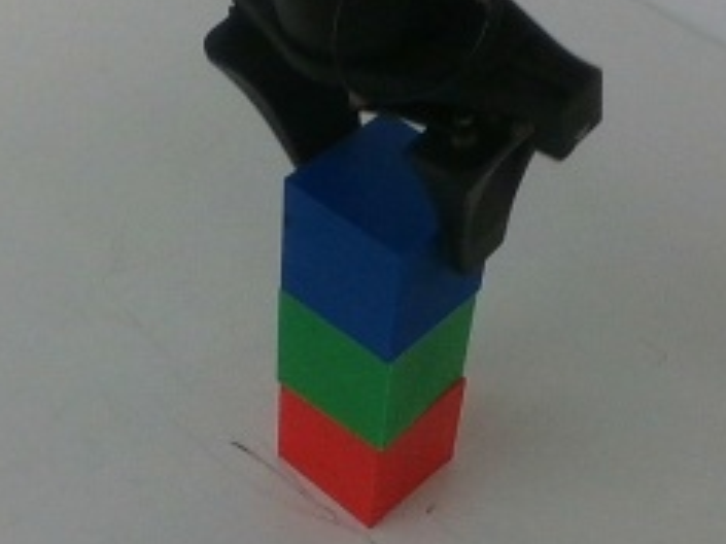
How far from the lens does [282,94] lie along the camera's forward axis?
430mm

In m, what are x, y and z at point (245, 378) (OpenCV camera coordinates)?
(-0.049, 0.044, 0.578)

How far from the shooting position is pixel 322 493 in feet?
1.77

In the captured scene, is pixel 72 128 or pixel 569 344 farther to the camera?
pixel 72 128

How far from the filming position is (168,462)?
54.4 centimetres

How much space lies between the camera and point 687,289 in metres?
0.64

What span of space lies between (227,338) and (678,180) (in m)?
0.24

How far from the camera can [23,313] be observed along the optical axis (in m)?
0.59

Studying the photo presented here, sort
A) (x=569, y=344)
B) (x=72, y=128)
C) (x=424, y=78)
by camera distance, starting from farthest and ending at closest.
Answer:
(x=72, y=128) → (x=569, y=344) → (x=424, y=78)

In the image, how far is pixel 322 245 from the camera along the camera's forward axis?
0.45 m

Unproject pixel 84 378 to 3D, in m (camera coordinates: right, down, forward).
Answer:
(-0.115, 0.044, 0.571)

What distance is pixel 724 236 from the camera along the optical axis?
0.66 m

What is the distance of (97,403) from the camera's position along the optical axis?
1.846ft

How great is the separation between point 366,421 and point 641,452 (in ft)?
0.46

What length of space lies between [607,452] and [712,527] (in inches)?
1.99

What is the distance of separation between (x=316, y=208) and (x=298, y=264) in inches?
1.15

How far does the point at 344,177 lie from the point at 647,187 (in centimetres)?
28.0

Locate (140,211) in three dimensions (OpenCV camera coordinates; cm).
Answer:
(-10.3, -2.8, 64.4)

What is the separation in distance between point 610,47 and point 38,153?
31.1 cm

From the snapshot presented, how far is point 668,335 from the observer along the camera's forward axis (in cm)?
61.6

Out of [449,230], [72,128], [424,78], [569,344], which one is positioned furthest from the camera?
[72,128]

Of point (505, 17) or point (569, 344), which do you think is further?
point (569, 344)

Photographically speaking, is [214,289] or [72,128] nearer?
[214,289]
